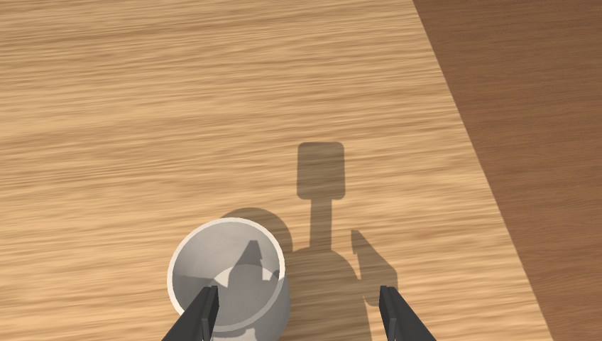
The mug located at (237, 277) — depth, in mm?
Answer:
319 millimeters
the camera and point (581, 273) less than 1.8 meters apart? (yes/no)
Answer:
Yes
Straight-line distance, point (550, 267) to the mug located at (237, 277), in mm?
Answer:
1080 millimeters
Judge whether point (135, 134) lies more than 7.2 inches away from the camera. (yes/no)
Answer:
Yes
